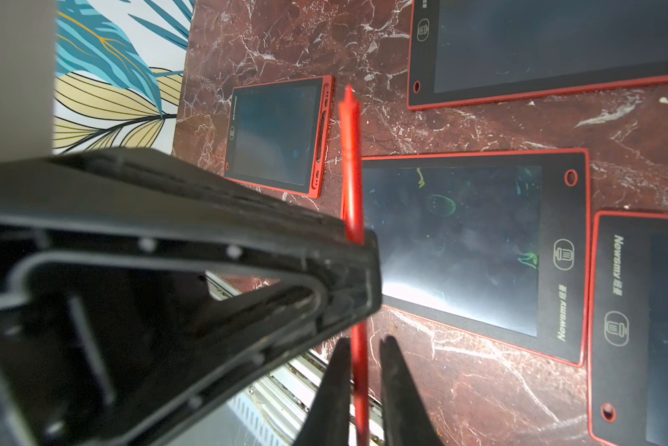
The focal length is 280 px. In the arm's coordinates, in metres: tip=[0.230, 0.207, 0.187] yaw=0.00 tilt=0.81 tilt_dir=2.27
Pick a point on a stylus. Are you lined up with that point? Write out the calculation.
Stylus: pixel (351, 167)
Spot straight below the gripper: (482, 279)
Offset right in the picture: about 0.017 m (measured in the arm's xy plane; from this camera angle, the point appears left of the landing spot)
Offset up in the picture: about 0.052 m
Picture right, in the arm's axes = (cos(yaw), sin(yaw)) = (cos(0.00), sin(0.00)) = (1.000, 0.000)
Picture up, in the arm's axes = (-sin(yaw), cos(yaw)) = (0.000, 1.000)
Move = offset right * picture right + offset up * picture up = 0.017 * (1.000, 0.000) + 0.052 * (0.000, 1.000) = (0.017, 0.052) m
New position = tip + move = (0.230, 0.207) + (0.017, 0.052) = (0.247, 0.259) m
Distance to move = sqrt(0.017^2 + 0.052^2) = 0.055 m
Lined up (within 0.02 m)? 0.055 >= 0.02, so no
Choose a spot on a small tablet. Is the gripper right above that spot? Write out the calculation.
Small tablet: pixel (273, 137)
Spot straight below the gripper: (482, 279)
Offset right in the picture: about -0.274 m
Offset up in the picture: about 0.158 m
Picture right, in the arm's axes = (cos(yaw), sin(yaw)) = (cos(0.00), sin(0.00)) = (1.000, 0.000)
Picture up, in the arm's axes = (-sin(yaw), cos(yaw)) = (0.000, 1.000)
Move = offset right * picture right + offset up * picture up = -0.274 * (1.000, 0.000) + 0.158 * (0.000, 1.000) = (-0.274, 0.158) m
New position = tip + move = (0.230, 0.207) + (-0.274, 0.158) = (-0.044, 0.365) m
Distance to move = sqrt((-0.274)^2 + 0.158^2) = 0.316 m
Lined up (within 0.02 m)? 0.316 >= 0.02, so no
